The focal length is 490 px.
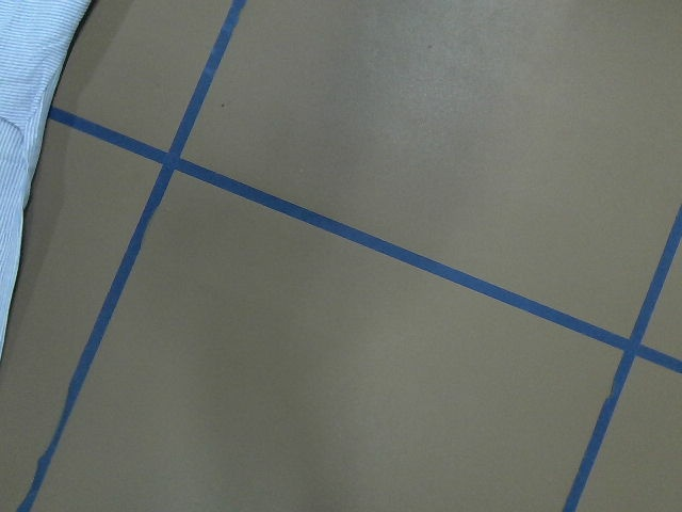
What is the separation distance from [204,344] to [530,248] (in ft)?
0.891

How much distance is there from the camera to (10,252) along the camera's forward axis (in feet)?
1.258

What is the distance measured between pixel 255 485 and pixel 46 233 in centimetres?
25.9

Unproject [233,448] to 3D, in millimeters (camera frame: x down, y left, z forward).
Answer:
(153, 86, 389)

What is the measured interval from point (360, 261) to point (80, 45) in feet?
0.930

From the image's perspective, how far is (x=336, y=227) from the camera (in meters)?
0.394

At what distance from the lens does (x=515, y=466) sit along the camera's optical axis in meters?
0.393

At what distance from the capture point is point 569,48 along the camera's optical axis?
401 millimetres

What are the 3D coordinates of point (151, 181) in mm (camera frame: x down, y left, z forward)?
(-58, 151, 392)

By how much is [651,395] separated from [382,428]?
22.0 centimetres

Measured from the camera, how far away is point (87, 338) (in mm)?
388

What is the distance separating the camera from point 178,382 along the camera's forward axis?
1.276 ft

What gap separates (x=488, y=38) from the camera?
1.312ft

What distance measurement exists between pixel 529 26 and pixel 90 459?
0.493 meters

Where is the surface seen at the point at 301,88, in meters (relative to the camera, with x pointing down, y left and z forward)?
(-0.134, 0.033, 0.396)

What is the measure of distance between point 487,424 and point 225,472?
0.211 m

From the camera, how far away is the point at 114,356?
15.28 inches

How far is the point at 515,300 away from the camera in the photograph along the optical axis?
1.298 feet
